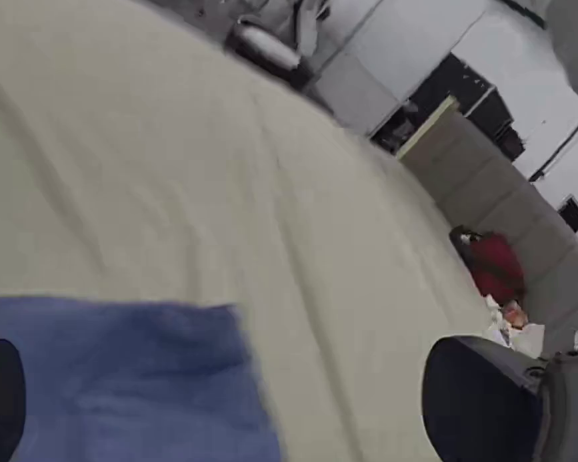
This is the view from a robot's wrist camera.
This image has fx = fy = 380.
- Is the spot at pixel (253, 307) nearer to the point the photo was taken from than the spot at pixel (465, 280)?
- Yep
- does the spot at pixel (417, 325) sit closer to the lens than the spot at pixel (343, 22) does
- Yep
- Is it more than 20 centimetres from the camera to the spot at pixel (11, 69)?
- Yep
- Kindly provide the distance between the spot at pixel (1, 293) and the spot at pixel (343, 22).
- ~402.7 centimetres
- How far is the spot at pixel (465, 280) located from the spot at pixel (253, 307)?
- ~85.1 centimetres
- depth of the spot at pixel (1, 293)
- ~22.4 centimetres
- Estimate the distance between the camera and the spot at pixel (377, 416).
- ~42.6 centimetres
